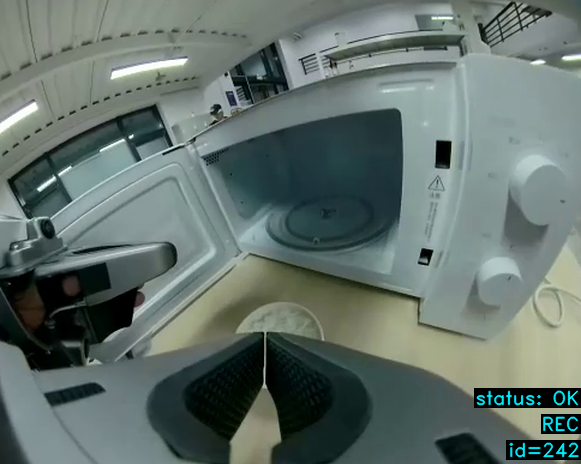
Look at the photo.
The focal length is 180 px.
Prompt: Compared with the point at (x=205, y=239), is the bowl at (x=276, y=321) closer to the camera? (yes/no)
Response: yes

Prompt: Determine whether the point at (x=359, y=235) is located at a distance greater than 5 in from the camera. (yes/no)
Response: yes

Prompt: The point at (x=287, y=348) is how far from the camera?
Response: Close to 3.2 in.

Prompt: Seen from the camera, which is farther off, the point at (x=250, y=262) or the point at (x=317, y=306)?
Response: I think the point at (x=250, y=262).

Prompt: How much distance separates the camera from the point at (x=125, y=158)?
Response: The depth is 109.1 in.

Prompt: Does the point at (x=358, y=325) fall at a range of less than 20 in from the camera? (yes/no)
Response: yes

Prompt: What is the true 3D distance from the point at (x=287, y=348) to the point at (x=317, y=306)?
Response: I'd say 7.1 in.

